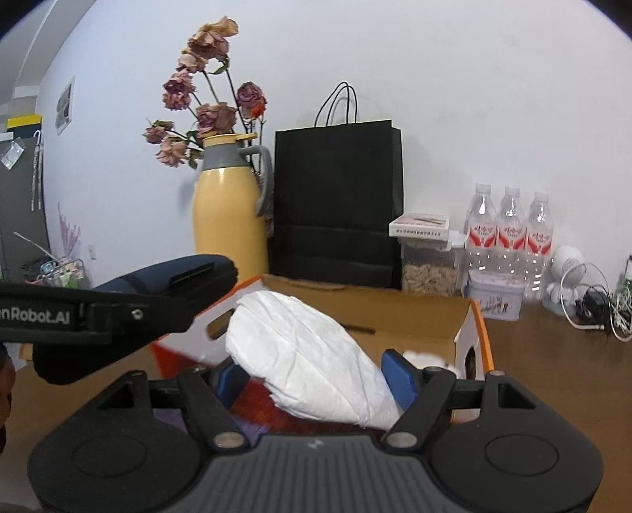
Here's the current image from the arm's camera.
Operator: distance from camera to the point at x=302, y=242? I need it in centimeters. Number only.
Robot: 58.8
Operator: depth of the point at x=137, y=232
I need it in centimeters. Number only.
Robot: 102.6
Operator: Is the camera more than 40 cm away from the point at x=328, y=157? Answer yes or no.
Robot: Yes
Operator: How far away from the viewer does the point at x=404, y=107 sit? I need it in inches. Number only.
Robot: 20.1
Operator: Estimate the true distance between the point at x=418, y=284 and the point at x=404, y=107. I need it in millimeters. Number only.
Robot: 367
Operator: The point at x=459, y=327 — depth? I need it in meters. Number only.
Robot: 0.367
